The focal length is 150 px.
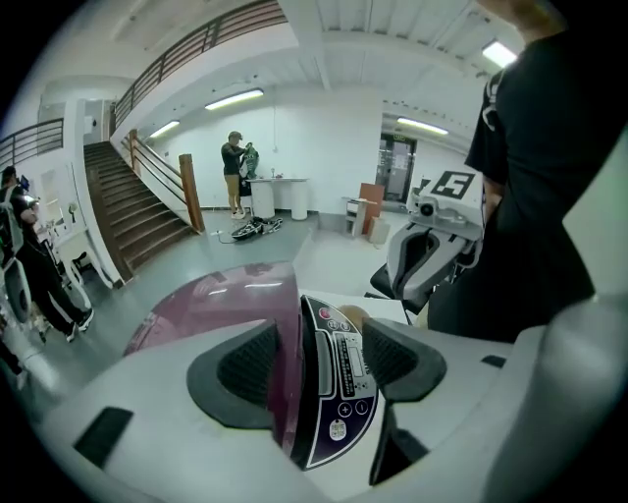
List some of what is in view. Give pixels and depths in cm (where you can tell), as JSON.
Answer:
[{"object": "purple lid", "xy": [216, 304]}, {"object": "control panel", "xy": [343, 377], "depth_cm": 13.2}]

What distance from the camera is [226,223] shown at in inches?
97.45

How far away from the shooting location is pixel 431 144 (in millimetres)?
3523

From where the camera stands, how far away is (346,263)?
6.692ft

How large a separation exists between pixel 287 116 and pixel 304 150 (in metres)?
0.765

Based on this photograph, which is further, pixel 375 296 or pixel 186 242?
pixel 186 242

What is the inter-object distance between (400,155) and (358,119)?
3.008 meters

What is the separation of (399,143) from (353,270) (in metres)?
4.757

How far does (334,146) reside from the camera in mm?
2369

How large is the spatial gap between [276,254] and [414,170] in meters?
5.157

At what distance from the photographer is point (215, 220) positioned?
2.609 m

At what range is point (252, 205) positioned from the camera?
267.4 centimetres

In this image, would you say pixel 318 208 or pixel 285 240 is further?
pixel 318 208

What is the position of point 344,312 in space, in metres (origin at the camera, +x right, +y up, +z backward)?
(0.078, -0.186, -0.404)

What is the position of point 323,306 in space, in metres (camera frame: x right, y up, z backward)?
(0.009, -0.094, -0.232)

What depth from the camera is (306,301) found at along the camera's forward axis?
0.233m

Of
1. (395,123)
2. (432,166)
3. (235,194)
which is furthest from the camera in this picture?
(432,166)

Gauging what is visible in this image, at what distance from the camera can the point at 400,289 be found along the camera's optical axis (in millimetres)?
141
